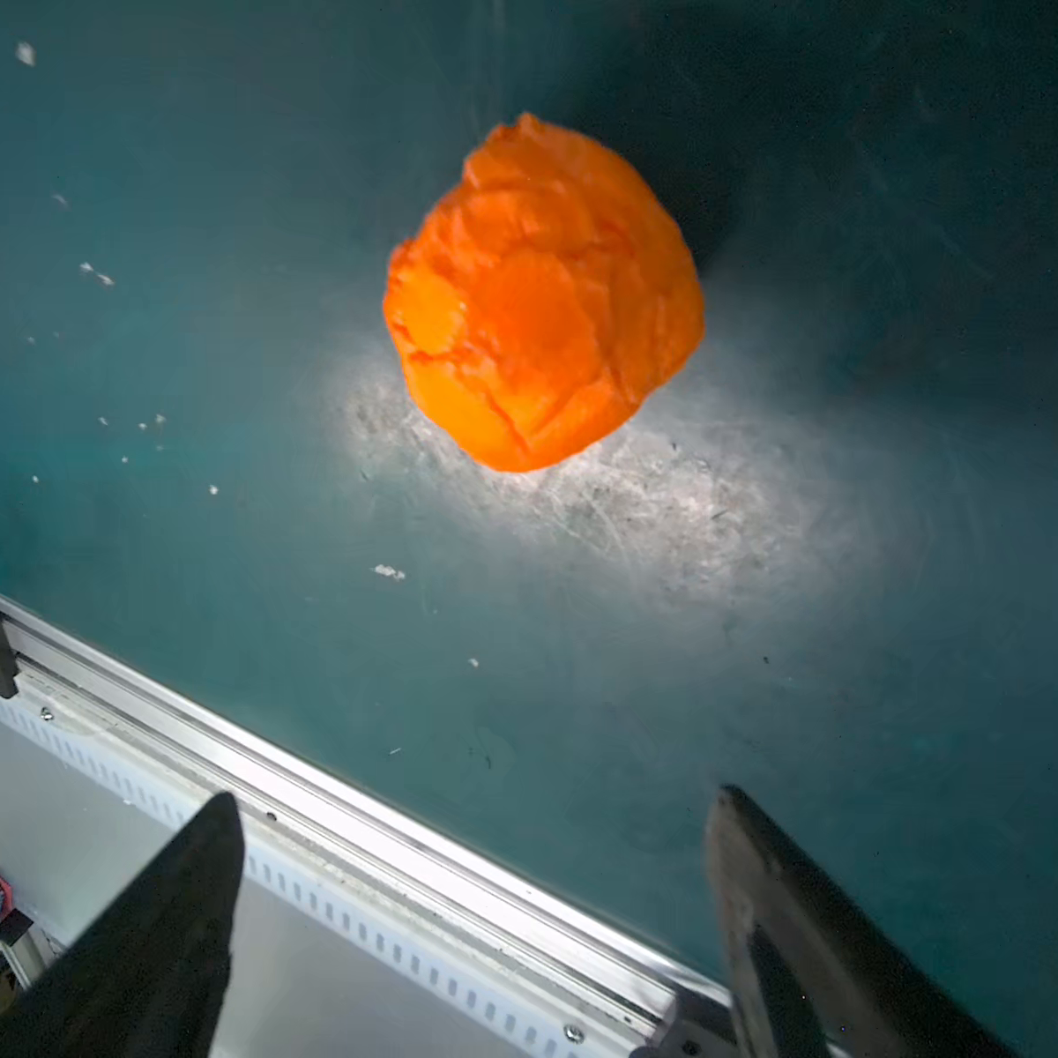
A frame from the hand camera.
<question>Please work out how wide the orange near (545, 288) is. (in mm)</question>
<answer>My estimate is 56 millimeters.</answer>
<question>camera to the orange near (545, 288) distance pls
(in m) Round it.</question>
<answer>Looks like 0.10 meters.</answer>
